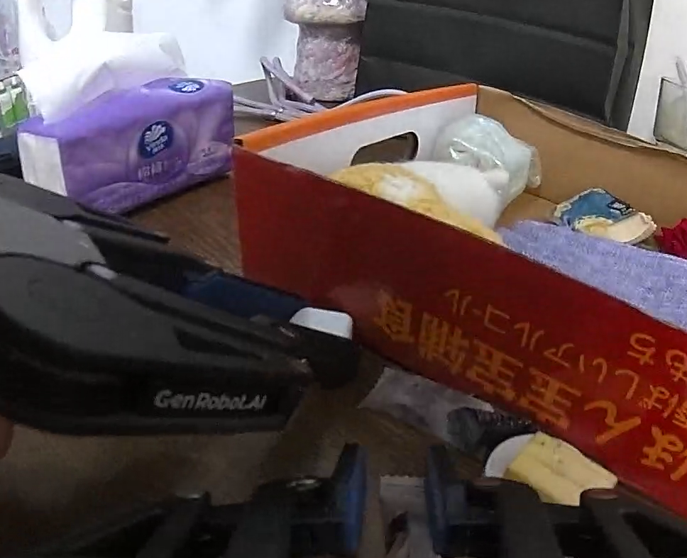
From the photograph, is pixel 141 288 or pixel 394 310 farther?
pixel 394 310

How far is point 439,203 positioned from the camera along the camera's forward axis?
0.227m

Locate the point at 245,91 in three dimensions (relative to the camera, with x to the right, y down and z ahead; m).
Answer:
(-0.123, -0.233, 0.620)

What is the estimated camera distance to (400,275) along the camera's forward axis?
7.43 inches

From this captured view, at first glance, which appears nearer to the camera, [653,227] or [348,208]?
[348,208]

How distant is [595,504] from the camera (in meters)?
0.076

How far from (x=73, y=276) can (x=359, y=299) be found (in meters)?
0.119

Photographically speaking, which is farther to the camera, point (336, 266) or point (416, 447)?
point (336, 266)

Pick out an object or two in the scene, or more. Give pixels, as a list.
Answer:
- clear wrapper [407,538]

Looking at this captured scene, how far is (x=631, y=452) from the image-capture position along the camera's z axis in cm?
15.0

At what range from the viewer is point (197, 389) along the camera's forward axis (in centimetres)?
11.2

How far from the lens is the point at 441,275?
0.574 feet

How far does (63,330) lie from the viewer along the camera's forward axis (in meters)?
0.091

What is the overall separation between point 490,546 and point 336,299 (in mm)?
143

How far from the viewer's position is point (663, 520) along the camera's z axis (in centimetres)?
6.8

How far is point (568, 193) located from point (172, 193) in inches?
11.02

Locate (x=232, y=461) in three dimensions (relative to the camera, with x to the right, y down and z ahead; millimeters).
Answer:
(-39, 62, 172)

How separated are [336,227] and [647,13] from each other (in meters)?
0.398
